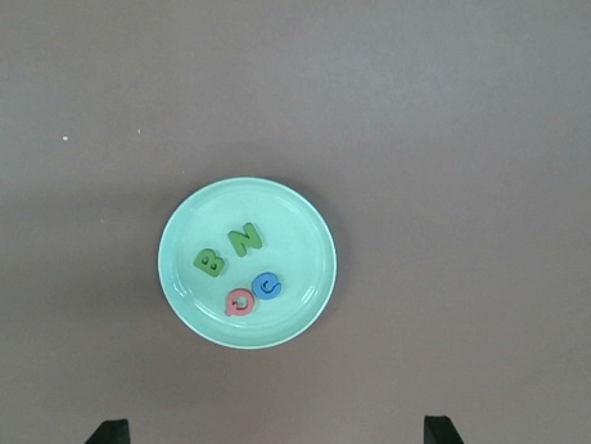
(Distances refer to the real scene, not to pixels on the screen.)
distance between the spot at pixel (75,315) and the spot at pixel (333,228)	0.325 m.
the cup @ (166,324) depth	No cup in this image.
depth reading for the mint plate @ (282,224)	0.567 m.
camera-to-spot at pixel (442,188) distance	0.562 m.
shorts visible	No.
